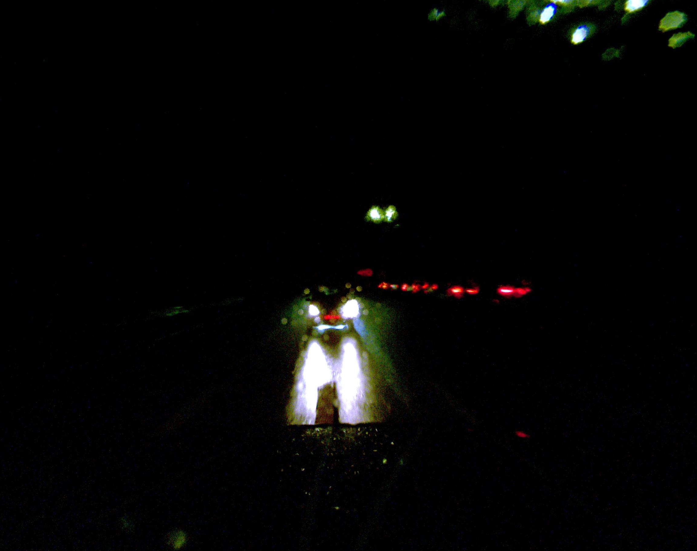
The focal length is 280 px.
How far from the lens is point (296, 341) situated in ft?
25.8

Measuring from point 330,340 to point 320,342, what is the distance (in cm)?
44

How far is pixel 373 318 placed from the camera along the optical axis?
12.4 meters

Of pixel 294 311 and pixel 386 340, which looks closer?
pixel 386 340

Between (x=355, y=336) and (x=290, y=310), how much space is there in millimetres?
9312

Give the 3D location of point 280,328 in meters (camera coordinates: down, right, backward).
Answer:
(2.05, -2.62, -10.55)

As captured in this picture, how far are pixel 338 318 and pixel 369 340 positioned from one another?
1390mm

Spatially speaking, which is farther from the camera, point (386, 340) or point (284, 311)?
point (284, 311)

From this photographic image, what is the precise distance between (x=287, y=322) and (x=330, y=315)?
3.49 m

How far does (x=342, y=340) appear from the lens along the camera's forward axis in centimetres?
789

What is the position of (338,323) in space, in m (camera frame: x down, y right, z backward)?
(1.55, -0.33, -8.93)

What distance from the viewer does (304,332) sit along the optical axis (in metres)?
9.25

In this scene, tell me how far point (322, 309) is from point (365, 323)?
270cm

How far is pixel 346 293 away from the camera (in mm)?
11209

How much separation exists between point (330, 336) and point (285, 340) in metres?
1.59

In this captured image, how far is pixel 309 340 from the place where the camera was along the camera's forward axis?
26.1 feet

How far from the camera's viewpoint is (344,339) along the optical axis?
339 inches

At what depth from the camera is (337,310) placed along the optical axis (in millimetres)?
9289

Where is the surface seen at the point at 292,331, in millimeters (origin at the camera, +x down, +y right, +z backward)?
(1962, -1963, -9502)

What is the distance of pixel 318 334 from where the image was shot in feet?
28.4
